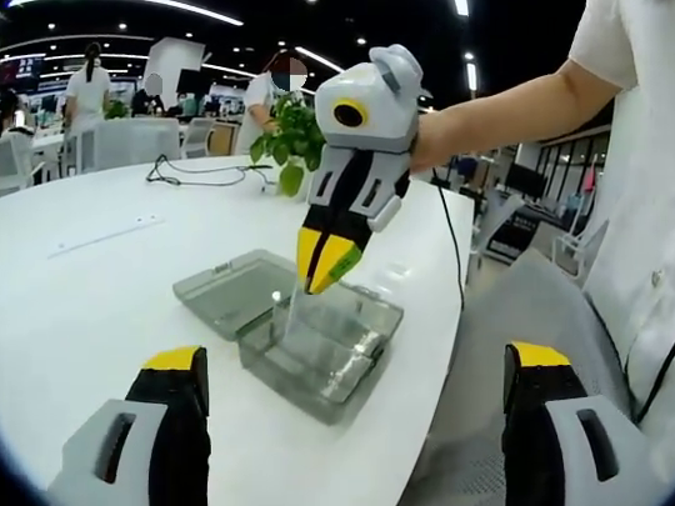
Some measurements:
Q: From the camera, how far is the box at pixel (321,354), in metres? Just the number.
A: 0.277
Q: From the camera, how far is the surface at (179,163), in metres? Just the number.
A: 0.915
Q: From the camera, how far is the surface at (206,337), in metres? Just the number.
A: 0.256
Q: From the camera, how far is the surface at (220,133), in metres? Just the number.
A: 4.150
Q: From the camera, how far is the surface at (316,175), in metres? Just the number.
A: 0.222
